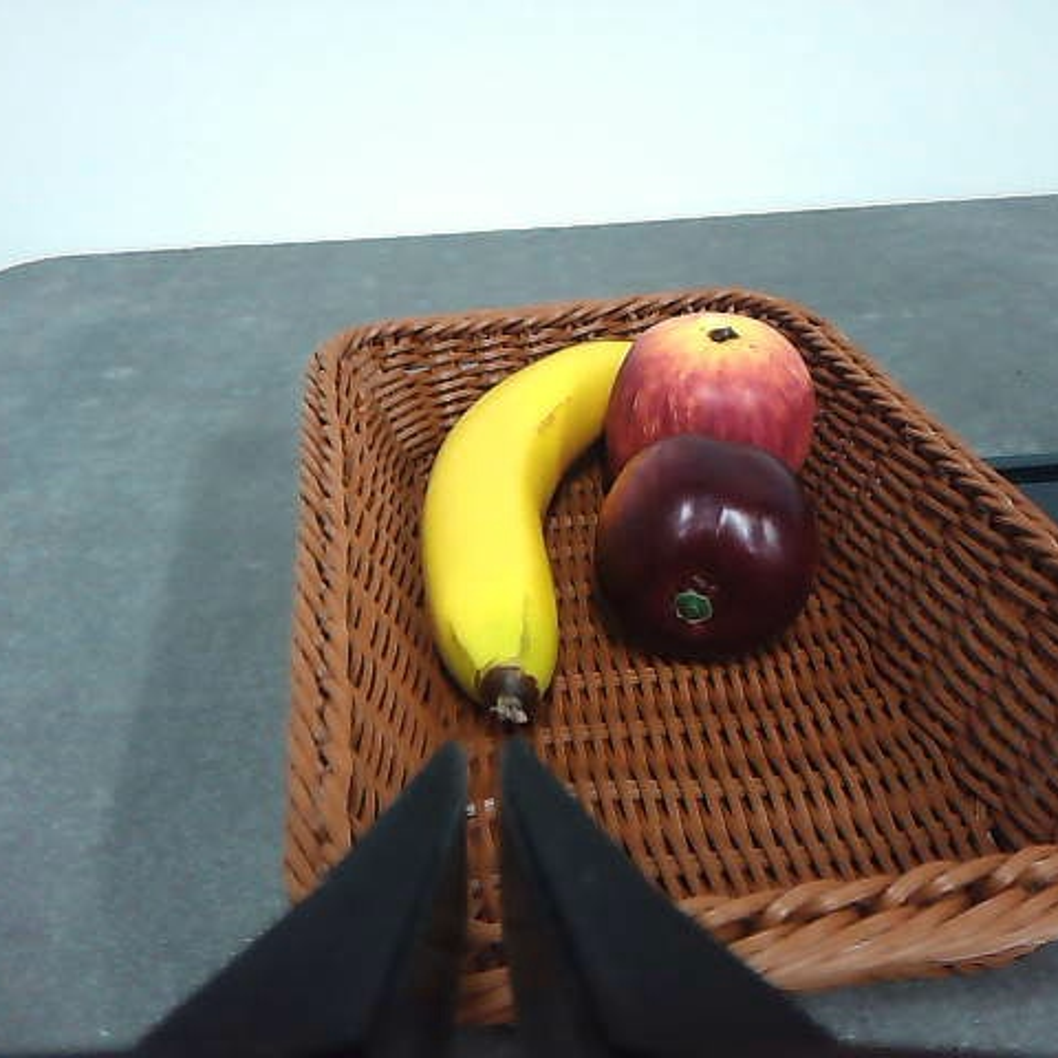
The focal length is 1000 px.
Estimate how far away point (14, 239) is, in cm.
67.9
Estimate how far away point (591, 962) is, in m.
0.075
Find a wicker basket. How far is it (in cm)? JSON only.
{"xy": [953, 664], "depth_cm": 26.5}
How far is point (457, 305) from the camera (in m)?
0.582
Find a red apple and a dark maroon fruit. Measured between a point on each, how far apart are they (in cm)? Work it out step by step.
Red apple: pixel (710, 386), depth: about 31.6 cm
Dark maroon fruit: pixel (704, 545), depth: about 27.0 cm
Gap in the image plane: about 5.1 cm
Depth gap = 31.6 - 27.0 = 4.6 cm
Total distance = sqrt(gap in the image plane^2 + depth gap^2) = sqrt(5.1^2 + 4.6^2) = 6.9 cm
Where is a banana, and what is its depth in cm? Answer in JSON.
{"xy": [494, 508], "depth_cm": 29.9}
